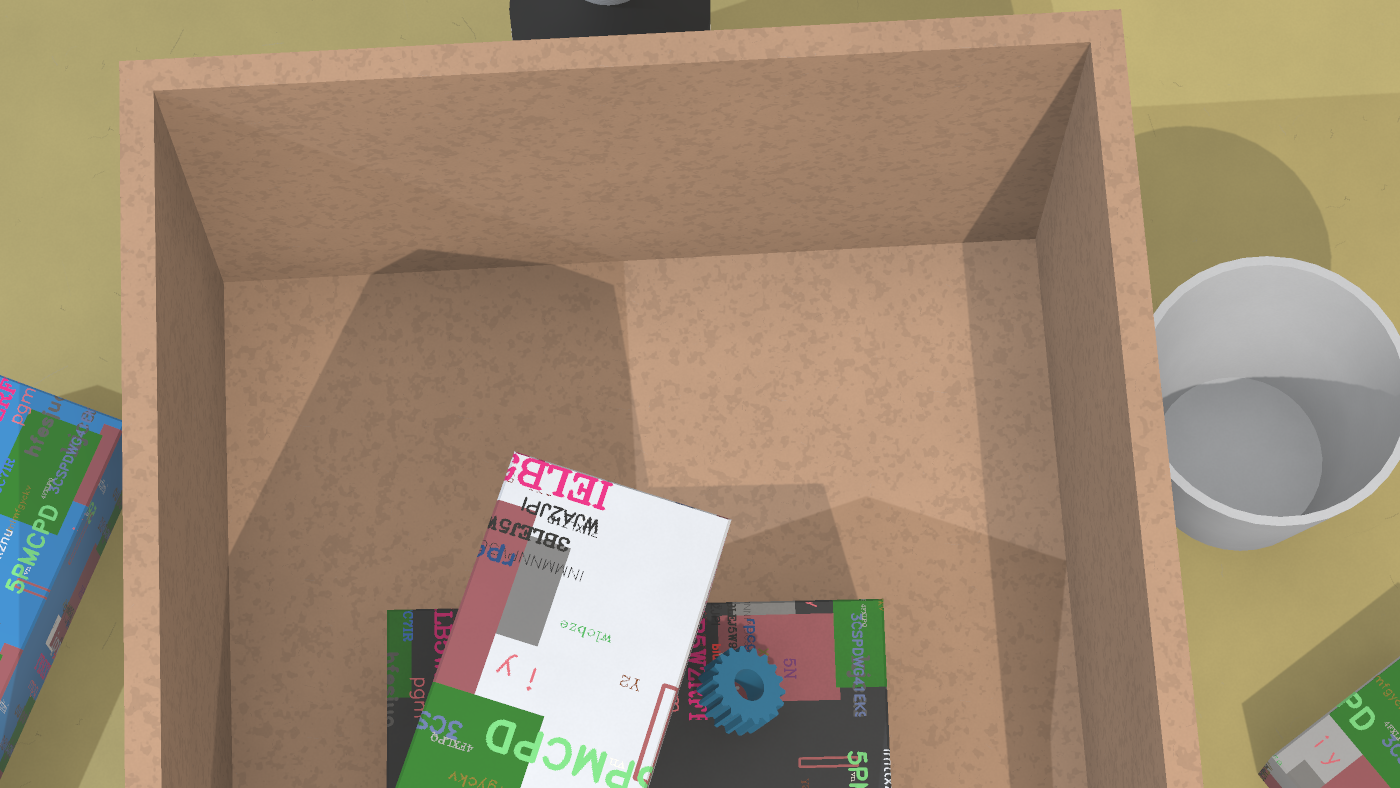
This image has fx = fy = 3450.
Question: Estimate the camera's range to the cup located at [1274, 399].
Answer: 1.173 metres.

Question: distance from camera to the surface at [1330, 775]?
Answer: 1.107 metres.

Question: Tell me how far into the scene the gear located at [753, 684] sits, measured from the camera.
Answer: 1.068 metres.

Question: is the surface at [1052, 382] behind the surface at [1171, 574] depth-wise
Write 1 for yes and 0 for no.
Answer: 1

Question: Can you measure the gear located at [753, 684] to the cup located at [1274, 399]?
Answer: 0.225 metres.

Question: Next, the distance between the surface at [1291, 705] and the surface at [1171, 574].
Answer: 0.181 metres.

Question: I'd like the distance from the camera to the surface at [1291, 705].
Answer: 1.144 metres.

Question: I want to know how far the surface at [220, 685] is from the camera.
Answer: 1.112 metres.

